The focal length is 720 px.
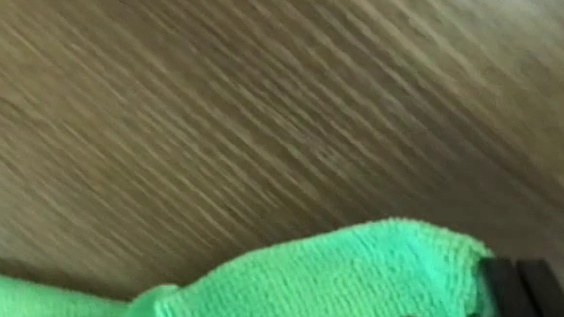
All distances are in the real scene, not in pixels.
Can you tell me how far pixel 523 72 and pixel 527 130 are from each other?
0.66 inches

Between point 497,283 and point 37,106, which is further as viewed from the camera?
point 37,106

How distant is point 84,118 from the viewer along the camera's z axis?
230 millimetres

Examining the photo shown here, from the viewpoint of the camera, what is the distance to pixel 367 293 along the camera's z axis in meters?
0.197

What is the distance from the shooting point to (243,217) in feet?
0.731

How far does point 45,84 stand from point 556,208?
6.12 inches

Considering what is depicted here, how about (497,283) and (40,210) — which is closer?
(497,283)

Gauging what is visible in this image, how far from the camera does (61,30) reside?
0.228m

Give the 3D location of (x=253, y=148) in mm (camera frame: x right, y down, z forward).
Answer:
(-8, -3, 221)

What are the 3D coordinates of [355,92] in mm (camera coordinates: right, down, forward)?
(22, -19, 214)

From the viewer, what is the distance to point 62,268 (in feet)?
0.771

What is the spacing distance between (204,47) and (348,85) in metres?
0.043

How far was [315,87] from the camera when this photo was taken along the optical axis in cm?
21.6

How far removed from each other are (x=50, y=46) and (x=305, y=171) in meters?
0.082

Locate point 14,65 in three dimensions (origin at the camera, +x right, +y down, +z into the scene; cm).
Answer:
(-7.7, -2.6, 23.1)

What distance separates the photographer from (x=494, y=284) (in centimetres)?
14.4

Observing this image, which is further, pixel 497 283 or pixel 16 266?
pixel 16 266

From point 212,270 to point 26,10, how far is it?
0.302 feet

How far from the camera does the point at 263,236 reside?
22.2 centimetres

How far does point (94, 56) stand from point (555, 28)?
134 millimetres

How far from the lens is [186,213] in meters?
0.226
